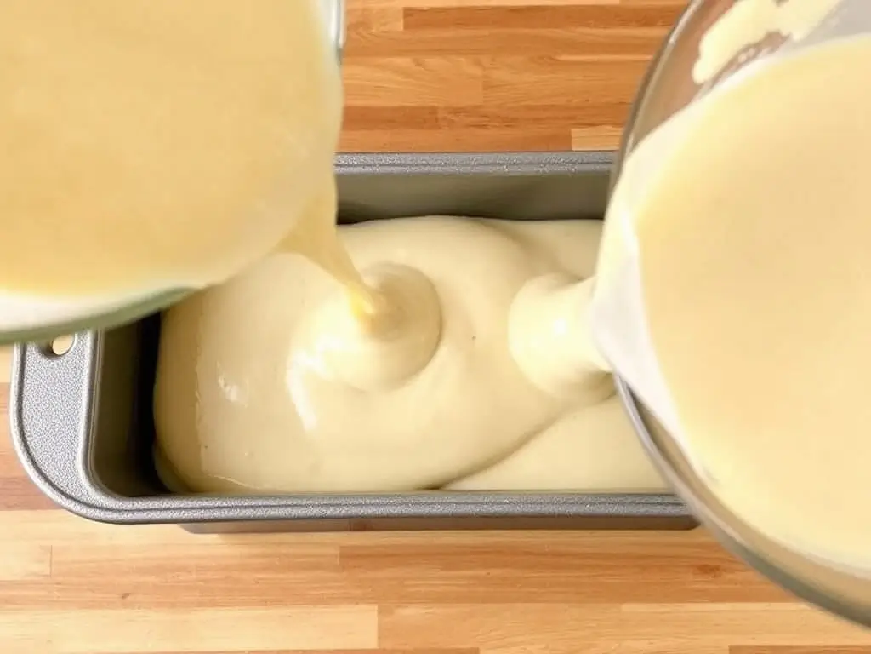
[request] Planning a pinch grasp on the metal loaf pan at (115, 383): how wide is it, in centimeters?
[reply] 13 cm
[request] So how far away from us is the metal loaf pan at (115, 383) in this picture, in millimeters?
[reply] 523 mm
